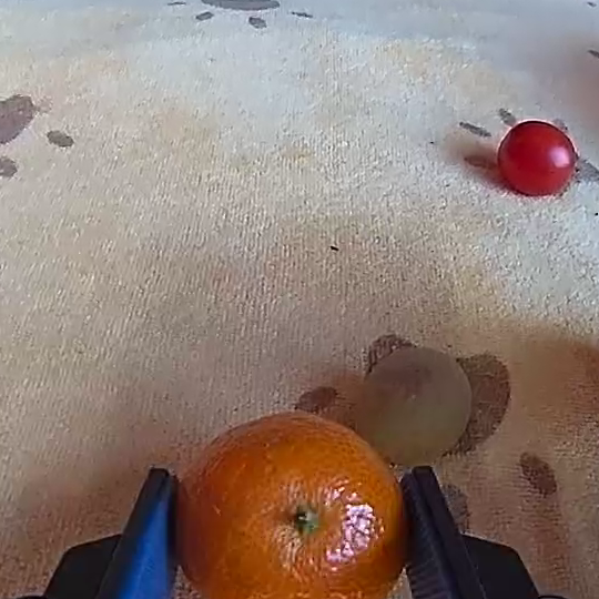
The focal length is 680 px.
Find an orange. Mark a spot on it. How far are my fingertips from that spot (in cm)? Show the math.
Where the fingertips would meet: at (289, 489), depth ≈ 13.1 cm
Orange: at (286, 523), depth ≈ 10.2 cm
Ahead = object depth − fingertip depth = 10.2 − 13.1 = -2.9 cm
Right of the fingertips ≈ 0.0 cm
Down from the fingertips ≈ -0.2 cm
Straight-line distance = √(ahead² + right² + down²) = √((-2.9)² + 0.0² + (-0.2)²) = 2.9 cm
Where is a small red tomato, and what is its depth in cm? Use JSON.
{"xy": [539, 158], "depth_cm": 24.1}
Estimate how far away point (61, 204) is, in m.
0.219
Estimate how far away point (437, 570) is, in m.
0.091
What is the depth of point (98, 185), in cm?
22.8
